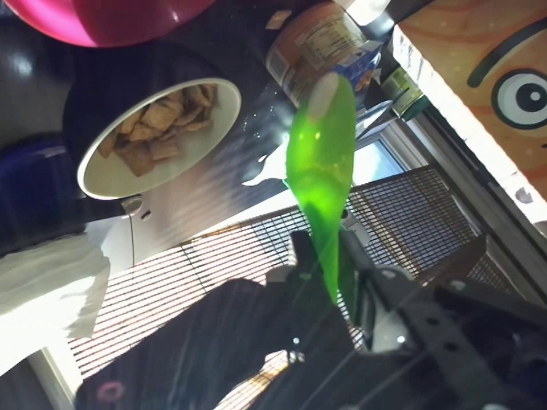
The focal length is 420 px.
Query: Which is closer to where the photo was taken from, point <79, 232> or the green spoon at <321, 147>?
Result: Of the green spoon at <321, 147> and point <79, 232>, the one nearer the lens is the green spoon at <321, 147>.
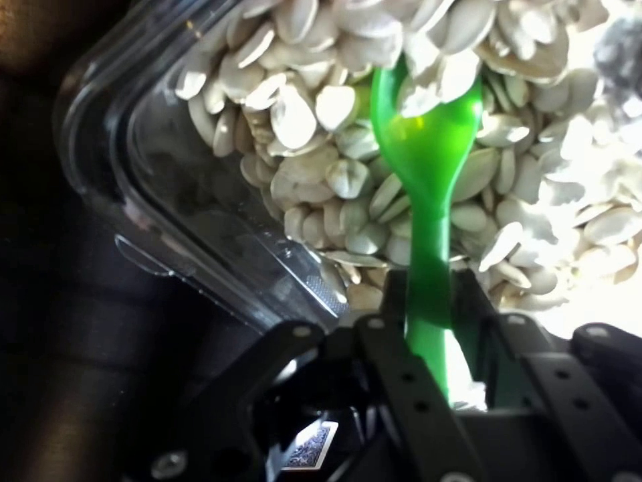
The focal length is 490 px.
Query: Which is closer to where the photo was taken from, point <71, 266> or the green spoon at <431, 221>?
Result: Of the green spoon at <431, 221> and point <71, 266>, the one nearer the lens is the green spoon at <431, 221>.
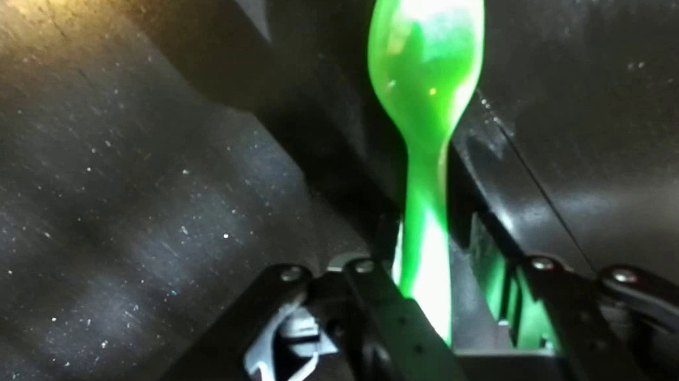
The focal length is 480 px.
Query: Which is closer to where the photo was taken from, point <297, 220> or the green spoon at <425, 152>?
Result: Of the green spoon at <425, 152> and point <297, 220>, the one nearer the lens is the green spoon at <425, 152>.
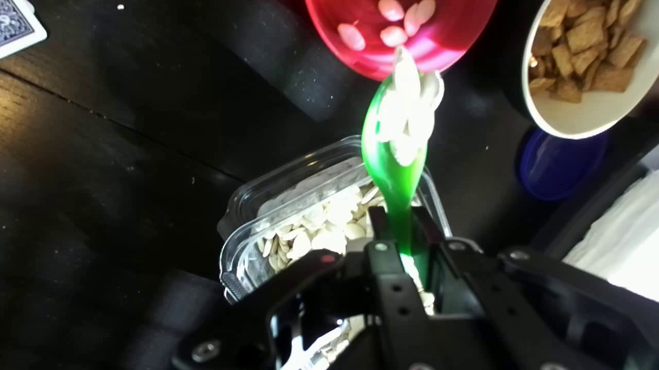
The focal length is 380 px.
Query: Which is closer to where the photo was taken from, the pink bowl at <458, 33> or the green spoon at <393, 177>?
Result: Of the green spoon at <393, 177> and the pink bowl at <458, 33>, the one nearer the lens is the green spoon.
